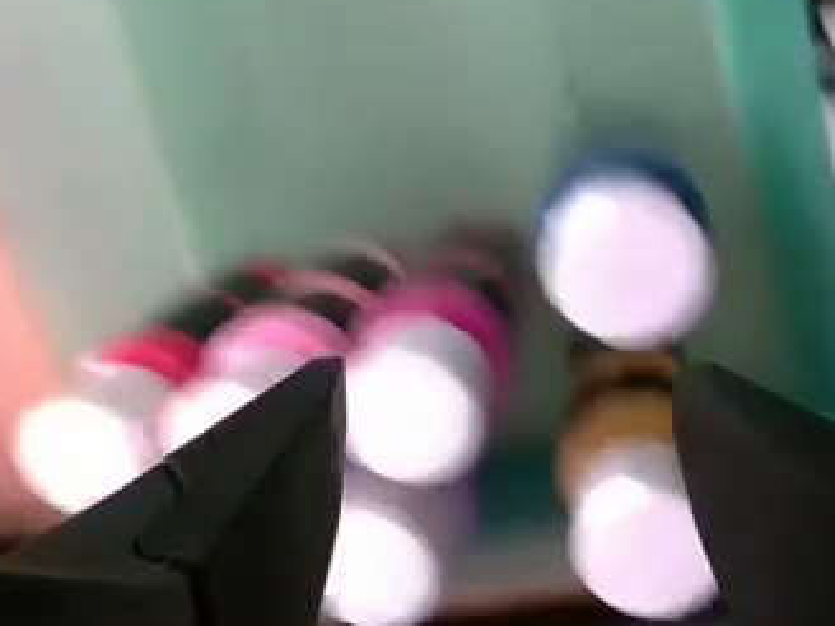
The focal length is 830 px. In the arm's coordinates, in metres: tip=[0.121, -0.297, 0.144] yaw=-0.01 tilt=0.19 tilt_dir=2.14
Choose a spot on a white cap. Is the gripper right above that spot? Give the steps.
White cap: pixel (622, 250)
Where the gripper would land: (520, 245)
Error right in the image ≈ 0.018 m
Error up in the image ≈ 0.016 m
Image right, in the arm's axes = (cos(yaw), sin(yaw)) = (cos(-0.01), sin(-0.01)) = (1.000, -0.010)
Image up, in the arm's axes = (-sin(yaw), cos(yaw)) = (0.010, 1.000)
Move = error right × image right + error up × image up = 0.018 × (1.000, -0.010) + 0.016 × (0.010, 1.000) = (0.018, 0.016) m
Goal = tip + move = (0.121, -0.297) + (0.018, 0.016) = (0.139, -0.281) m
Length of the move = √(0.018² + 0.016²) = 0.024 m
Lined up (within 0.02 m)? 0.024 ≥ 0.02, so no
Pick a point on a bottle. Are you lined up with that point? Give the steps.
Bottle: pixel (85, 436)
Where the gripper would land: (520, 245)
Error right in the image ≈ -0.089 m
Error up in the image ≈ -0.027 m
Image right, in the arm's axes = (cos(yaw), sin(yaw)) = (cos(-0.01), sin(-0.01)) = (1.000, -0.010)
Image up, in the arm's axes = (-sin(yaw), cos(yaw)) = (0.010, 1.000)
Move = error right × image right + error up × image up = -0.089 × (1.000, -0.010) + (-0.027) × (0.010, 1.000) = (-0.089, -0.026) m
Goal = tip + move = (0.121, -0.297) + (-0.089, -0.026) = (0.032, -0.323) m
Length of the move = √((-0.089)² + (-0.026)²) = 0.093 m
Lined up (within 0.02 m)? 0.093 ≥ 0.02, so no
